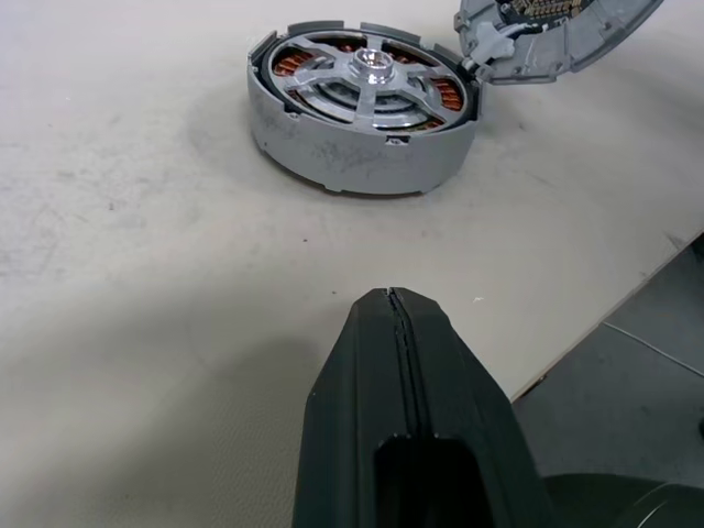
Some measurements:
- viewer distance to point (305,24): 7 inches
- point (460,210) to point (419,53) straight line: 3 inches
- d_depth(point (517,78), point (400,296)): 3 inches
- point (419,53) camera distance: 7 inches
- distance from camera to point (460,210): 6 inches
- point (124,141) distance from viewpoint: 6 inches
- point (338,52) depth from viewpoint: 6 inches
